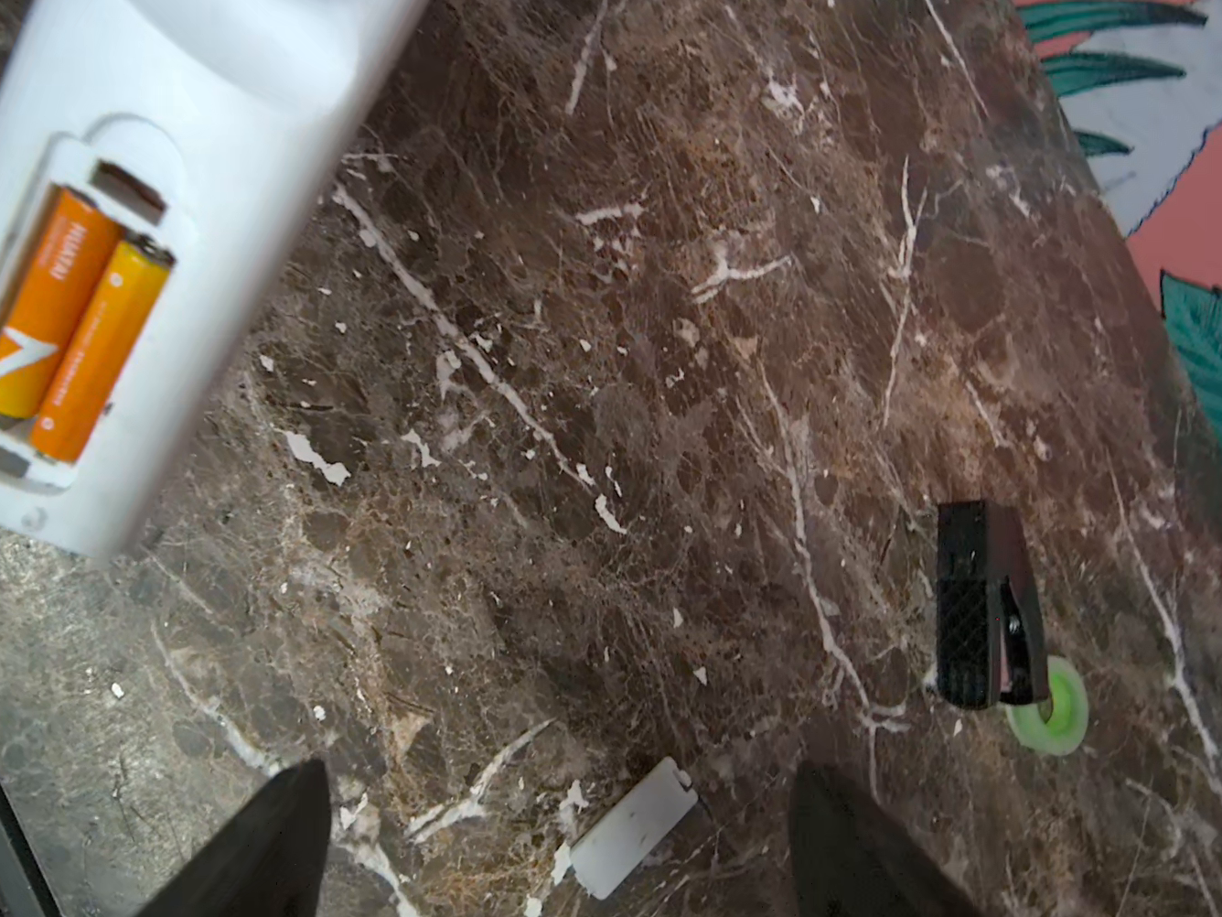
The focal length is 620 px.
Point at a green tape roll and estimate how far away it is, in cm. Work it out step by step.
Position in the image: (1053, 733)
Edges: (1025, 746), (1081, 682)
Size in pixels = sqrt((1081 - 1025)^2 + (746 - 682)^2) = 85 px
Physical size: about 5.0 cm
Distance from the camera = focal length * physical size / size in pixels = 620 * 5.0 / 85 = 36.5 cm
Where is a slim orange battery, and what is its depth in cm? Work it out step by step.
Position in the image: (132, 283)
Edges: (47, 457), (151, 241)
Size in pixels = sqrt((151 - 47)^2 + (457 - 241)^2) = 240 px
Physical size: about 4.5 cm
Distance from the camera = focal length * physical size / size in pixels = 620 * 4.5 / 240 = 11.6 cm
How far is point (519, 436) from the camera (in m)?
0.291
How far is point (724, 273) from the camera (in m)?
0.341
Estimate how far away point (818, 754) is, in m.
0.315
